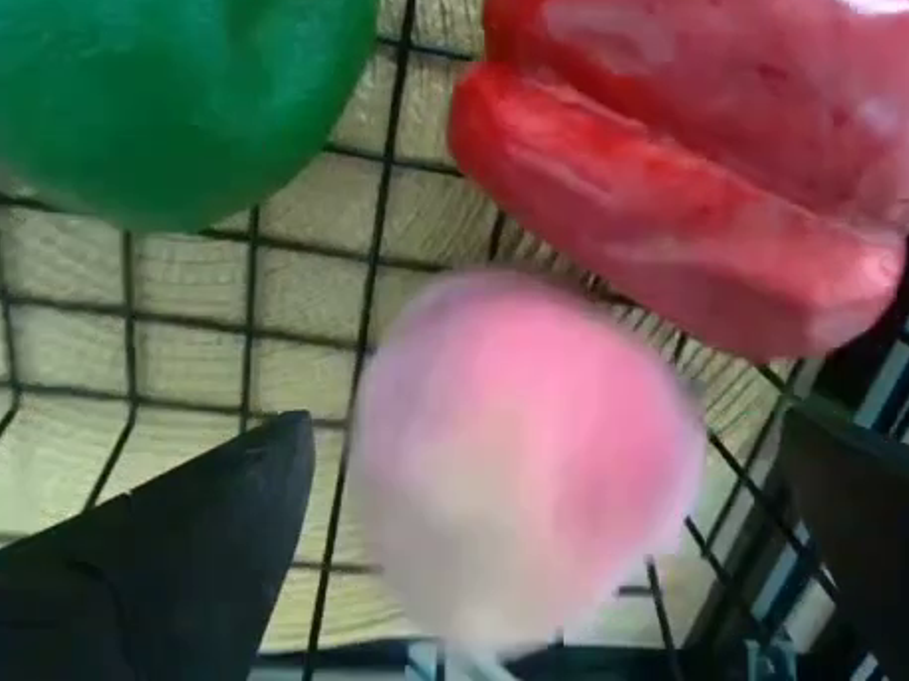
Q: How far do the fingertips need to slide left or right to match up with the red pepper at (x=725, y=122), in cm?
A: 2 cm to the right
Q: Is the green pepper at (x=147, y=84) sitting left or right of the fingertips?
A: left
